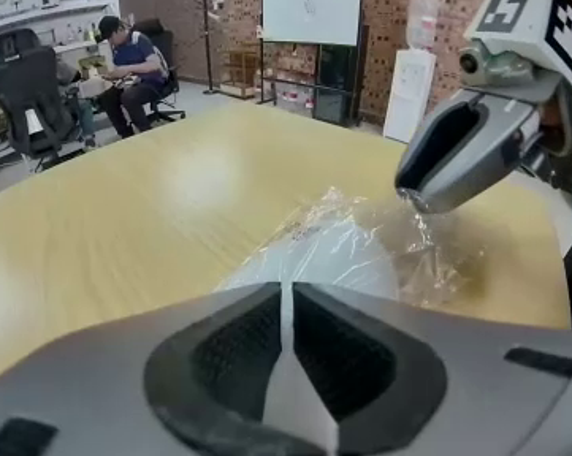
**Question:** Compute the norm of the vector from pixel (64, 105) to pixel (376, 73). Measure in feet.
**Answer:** ~9.2 feet

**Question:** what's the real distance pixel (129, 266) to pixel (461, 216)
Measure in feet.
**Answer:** ~1.1 feet

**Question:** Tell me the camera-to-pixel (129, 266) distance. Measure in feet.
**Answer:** ~0.6 feet

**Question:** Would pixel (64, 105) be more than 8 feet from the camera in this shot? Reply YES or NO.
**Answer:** NO

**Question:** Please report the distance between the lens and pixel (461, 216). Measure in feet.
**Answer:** ~0.7 feet

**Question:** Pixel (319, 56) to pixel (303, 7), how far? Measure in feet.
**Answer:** ~1.7 feet

